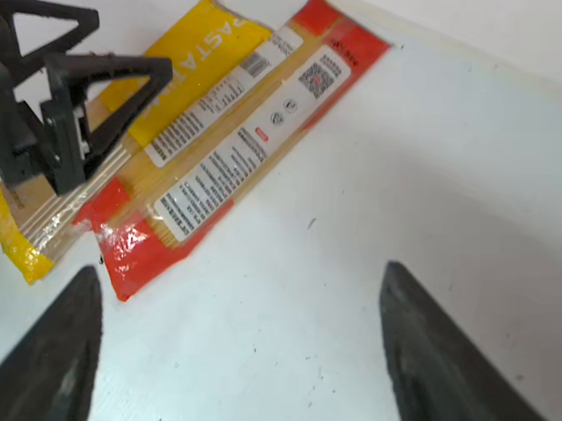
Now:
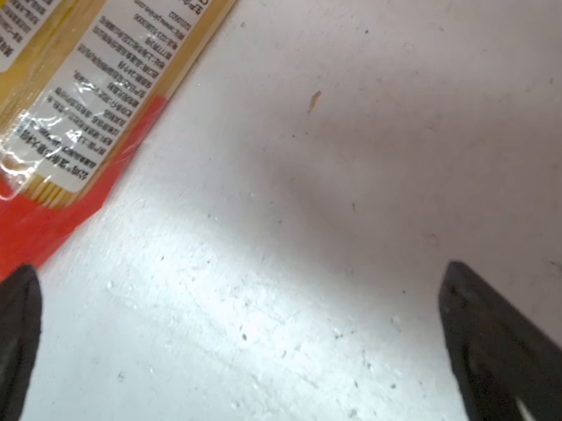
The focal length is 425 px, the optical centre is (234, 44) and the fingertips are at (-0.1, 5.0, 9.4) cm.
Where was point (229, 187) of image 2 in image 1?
[260, 261]
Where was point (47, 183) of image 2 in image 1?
[168, 231]
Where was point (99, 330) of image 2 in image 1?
[168, 334]
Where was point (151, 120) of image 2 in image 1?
[225, 212]
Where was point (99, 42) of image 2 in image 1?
[210, 164]
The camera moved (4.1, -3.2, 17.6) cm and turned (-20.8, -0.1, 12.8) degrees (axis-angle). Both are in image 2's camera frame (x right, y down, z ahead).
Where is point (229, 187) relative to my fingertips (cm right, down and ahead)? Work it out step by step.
Same point in image 1: (260, 261)
Lens distortion: small, but non-square pixels can throw off triangulation
Estimated depth: about 17.4 cm
Right of the camera: about -0.2 cm
Down from the camera: about 5.5 cm
Offset = (right, down, depth) - fingertips = (-0.2, 5.5, 17.4) - (-0.1, 5.0, 9.4) = (-0.1, 0.5, 8.0) cm
Between the fingers? no
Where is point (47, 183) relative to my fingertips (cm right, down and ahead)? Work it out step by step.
Same point in image 1: (168, 231)
Lens distortion: small
Corrected for the turn = (168, 231) rotated by (20.8, 0.1, -12.8) degrees = (197, 76)
Parallax in x = 197 - 47 = 150 px
Pixels from centre = 197 - 234 = -37 px
Depth = (focal length * move right - pixels from centre * move ahead) / parallax = (425 * 4.1 - (-37) * 17.6) / 150 = (1742.5 - (-651.2)) / 150 = 2393.7 / 150 = 16.0 cm
Right of the camera: about -7.0 cm
Down from the camera: about 4.9 cm
Offset = (right, down, depth) - fingertips = (-7.0, 4.9, 16.0) - (-0.1, 5.0, 9.4) = (-6.9, -0.1, 6.6) cm
Between the fingers? no
